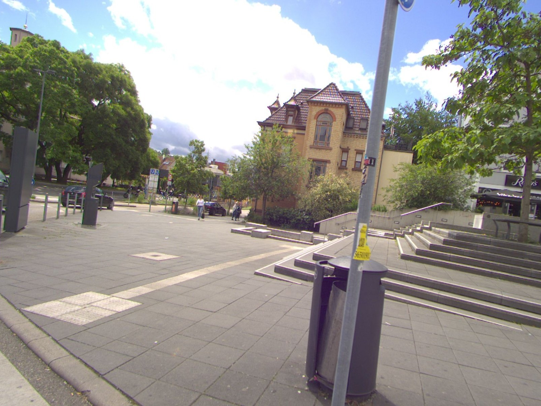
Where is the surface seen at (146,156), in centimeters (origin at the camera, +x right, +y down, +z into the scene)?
(-2011, -731, 5556)

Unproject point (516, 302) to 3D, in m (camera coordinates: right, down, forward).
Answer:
(3.97, 1.54, 5.15)

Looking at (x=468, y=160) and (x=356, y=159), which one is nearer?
(x=468, y=160)

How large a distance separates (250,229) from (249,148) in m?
10.7

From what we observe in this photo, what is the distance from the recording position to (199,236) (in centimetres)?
1324

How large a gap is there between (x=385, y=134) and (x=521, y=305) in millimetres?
5004

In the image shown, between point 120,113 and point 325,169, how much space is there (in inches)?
1073

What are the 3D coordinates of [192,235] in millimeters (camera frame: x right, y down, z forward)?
(-3033, 1244, 13266)

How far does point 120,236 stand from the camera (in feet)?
34.3

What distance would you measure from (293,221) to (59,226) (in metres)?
16.0

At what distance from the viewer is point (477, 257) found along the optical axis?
752 cm

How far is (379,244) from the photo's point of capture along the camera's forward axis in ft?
36.1

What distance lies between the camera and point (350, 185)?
2589 cm

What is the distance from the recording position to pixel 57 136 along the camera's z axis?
36668 millimetres

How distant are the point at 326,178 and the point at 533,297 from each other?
774 inches

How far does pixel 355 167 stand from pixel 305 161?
6282 millimetres

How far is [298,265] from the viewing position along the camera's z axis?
274 inches

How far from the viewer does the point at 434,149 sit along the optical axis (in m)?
9.35

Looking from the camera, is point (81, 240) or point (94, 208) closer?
point (81, 240)

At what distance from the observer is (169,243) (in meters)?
10.1

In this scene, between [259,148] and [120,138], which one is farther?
[120,138]

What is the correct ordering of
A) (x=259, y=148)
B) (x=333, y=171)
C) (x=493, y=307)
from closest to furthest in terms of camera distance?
(x=493, y=307) < (x=259, y=148) < (x=333, y=171)

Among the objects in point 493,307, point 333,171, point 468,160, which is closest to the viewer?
point 493,307
